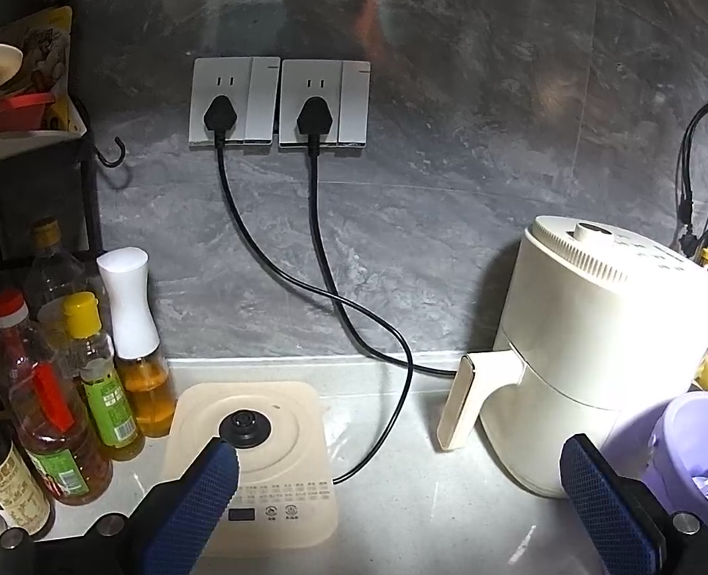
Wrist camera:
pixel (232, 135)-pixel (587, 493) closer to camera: Pixel (587, 493).
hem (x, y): Not visible.
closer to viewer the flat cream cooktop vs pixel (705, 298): Pixel (705, 298).
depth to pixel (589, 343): 28.9 cm.
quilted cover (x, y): Not in the image.
